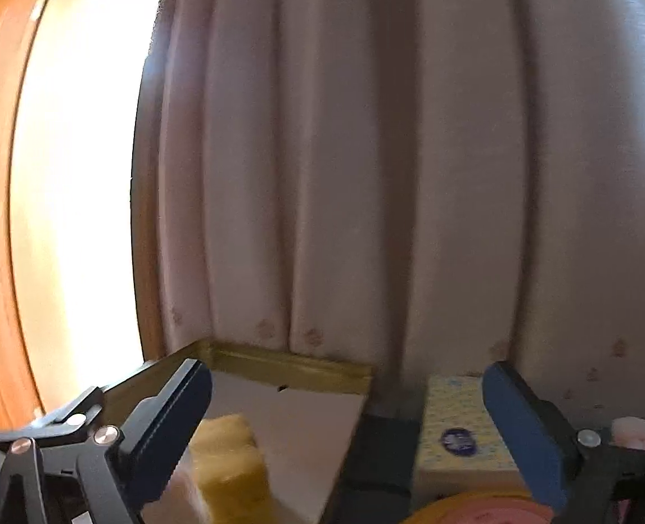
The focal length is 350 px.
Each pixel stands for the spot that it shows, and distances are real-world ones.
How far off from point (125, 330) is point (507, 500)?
586 millimetres

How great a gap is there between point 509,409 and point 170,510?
0.693 feet

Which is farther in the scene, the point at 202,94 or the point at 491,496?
the point at 202,94

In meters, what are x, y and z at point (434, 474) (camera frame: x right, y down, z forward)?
(0.064, 0.126, 0.169)

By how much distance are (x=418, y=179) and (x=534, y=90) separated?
132 millimetres

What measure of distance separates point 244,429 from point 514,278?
0.753ft

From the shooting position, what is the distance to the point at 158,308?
435mm

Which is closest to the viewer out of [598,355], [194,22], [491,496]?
[491,496]

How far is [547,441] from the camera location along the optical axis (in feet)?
0.197

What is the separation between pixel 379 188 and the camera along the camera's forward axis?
0.892 ft

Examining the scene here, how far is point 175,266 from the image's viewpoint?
33.6 cm

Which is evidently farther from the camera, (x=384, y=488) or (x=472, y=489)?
(x=384, y=488)

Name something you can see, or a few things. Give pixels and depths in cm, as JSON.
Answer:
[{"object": "yellow sponge", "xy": [232, 477], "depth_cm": 15.0}, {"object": "tissue pack", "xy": [460, 437], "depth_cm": 19.2}]

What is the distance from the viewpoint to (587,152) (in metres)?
0.207

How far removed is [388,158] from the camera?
270 mm

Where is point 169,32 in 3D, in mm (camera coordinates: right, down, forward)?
(-222, -323, 377)

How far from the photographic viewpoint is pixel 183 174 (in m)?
0.307

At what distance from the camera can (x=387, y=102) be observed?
260mm
